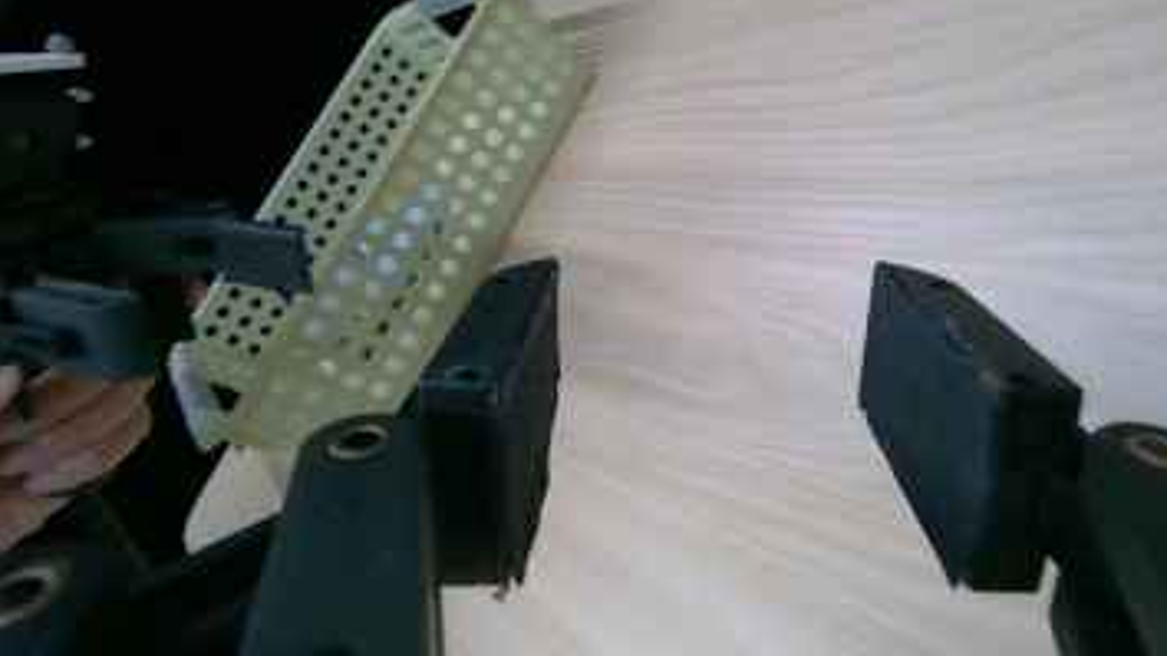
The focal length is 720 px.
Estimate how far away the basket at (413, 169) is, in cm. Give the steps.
Physical size ≈ 27.0 cm
Edge pixels: (244, 444), (525, 1)
Apparent size = √((525 - 244)² + (444 - 1)²) = 525 px
Depth = focal length × physical size / apparent size = 720 × 27.0 / 525 = 37.0 cm
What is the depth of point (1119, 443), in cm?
6.6
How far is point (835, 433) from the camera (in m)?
0.211
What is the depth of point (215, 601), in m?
0.061
